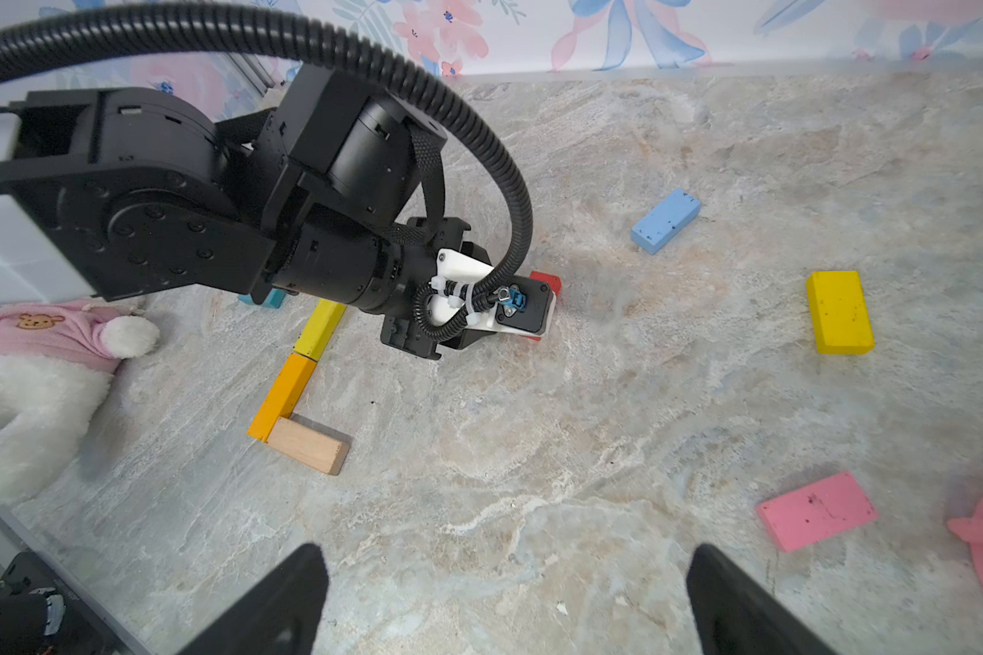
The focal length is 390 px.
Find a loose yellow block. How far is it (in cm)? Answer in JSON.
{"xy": [840, 311], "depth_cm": 29.7}
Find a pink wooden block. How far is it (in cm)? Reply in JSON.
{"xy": [815, 511], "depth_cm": 25.5}
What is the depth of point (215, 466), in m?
0.415
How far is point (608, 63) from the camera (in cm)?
50.3
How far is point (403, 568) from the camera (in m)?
0.323
